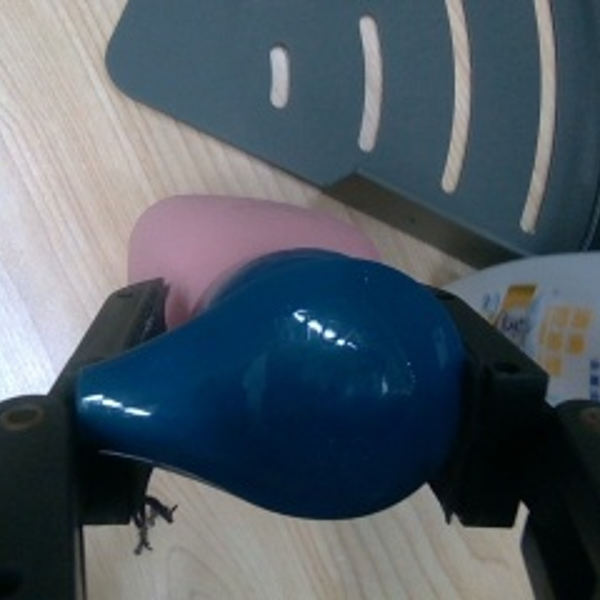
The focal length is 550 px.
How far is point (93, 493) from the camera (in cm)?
7.9
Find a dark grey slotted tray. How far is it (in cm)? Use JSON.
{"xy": [191, 48], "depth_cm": 21.7}
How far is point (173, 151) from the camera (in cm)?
21.9
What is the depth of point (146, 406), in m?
0.074
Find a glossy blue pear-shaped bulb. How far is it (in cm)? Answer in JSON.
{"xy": [288, 401], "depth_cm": 7.5}
